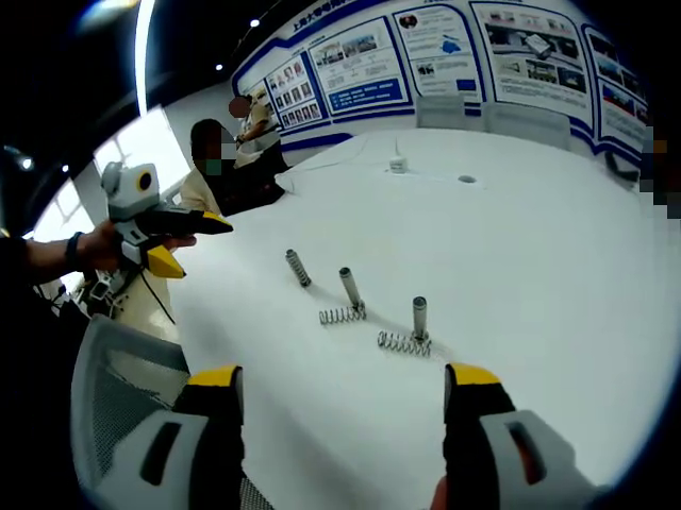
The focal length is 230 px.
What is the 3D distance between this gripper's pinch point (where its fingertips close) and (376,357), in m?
0.08

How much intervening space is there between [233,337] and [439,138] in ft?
2.93

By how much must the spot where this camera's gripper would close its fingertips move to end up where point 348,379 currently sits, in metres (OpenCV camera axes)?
(0.000, 0.047, 0.063)

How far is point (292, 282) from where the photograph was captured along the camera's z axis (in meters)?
0.32

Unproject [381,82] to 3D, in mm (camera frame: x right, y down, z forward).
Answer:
(387, -1898, 1751)

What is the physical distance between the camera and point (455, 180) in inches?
16.46

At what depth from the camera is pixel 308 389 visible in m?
0.19

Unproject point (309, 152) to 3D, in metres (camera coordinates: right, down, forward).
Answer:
(-0.570, -1.797, 3.273)

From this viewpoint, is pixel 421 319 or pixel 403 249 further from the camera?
pixel 403 249

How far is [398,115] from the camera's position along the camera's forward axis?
6.393 ft

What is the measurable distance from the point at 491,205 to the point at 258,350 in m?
0.42

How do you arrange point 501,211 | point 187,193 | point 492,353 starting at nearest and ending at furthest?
point 492,353
point 501,211
point 187,193

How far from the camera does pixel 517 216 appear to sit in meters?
0.28

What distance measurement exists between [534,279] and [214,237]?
70.0 centimetres

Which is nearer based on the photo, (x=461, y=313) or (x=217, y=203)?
(x=461, y=313)

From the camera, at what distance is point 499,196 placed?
1.104 ft

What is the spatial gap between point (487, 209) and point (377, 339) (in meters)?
0.29

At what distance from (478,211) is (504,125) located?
739mm

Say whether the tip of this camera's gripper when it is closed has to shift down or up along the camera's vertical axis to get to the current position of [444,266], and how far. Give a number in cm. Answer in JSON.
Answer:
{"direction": "up", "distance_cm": 5.8}

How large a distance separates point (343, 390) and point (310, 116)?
3.41m

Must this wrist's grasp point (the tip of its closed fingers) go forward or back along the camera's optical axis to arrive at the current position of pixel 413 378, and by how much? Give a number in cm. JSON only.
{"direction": "forward", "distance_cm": 4.7}

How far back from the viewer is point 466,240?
0.28 metres

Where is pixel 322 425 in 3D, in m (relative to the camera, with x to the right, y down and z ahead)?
(-0.019, 0.143, 0.159)

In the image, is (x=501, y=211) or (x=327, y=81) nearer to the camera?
(x=501, y=211)

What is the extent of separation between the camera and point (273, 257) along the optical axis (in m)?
0.38

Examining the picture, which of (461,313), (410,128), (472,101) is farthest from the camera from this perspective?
(410,128)

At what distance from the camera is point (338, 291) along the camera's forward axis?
0.28m
